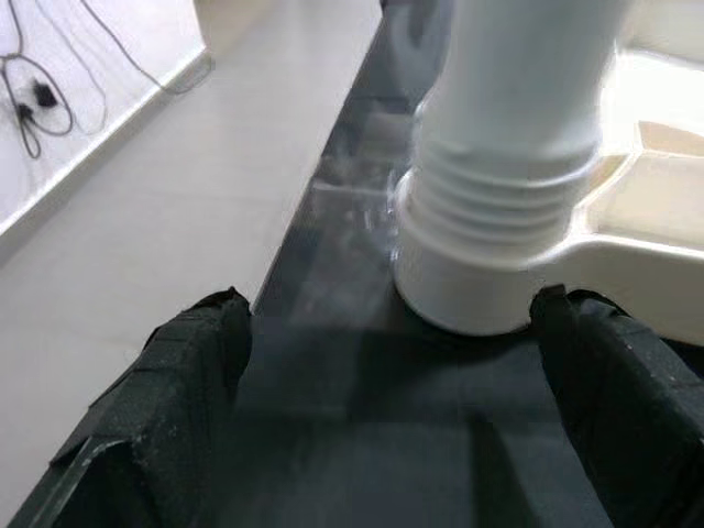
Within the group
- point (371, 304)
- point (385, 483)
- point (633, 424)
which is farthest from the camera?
point (371, 304)

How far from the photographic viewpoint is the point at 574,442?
83mm

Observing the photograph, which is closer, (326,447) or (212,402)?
(212,402)

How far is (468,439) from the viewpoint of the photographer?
12.9cm

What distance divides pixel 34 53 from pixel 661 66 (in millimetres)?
1316

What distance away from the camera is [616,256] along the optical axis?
0.418 feet

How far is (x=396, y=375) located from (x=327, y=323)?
32mm

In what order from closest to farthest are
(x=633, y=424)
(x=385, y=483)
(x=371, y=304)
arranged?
1. (x=633, y=424)
2. (x=385, y=483)
3. (x=371, y=304)

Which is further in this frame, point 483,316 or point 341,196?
point 341,196

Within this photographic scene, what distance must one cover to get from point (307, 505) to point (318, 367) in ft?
0.14

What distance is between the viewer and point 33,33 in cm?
108.2

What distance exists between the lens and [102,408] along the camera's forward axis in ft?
0.20

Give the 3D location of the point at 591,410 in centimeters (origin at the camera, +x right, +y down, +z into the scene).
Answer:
(4.2, 2.7, 7.7)

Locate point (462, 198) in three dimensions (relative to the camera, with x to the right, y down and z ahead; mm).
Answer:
(30, -16, 120)

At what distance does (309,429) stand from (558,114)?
0.11m

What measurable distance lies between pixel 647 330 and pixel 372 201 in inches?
6.09

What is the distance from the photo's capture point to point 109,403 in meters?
0.06

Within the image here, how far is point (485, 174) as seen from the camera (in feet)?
0.37

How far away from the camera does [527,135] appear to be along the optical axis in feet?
0.34

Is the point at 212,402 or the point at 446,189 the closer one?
the point at 212,402

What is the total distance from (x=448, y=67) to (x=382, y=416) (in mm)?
100

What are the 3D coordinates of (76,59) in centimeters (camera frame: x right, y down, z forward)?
(-74.1, -53.5, 121.1)

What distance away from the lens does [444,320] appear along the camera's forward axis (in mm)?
155
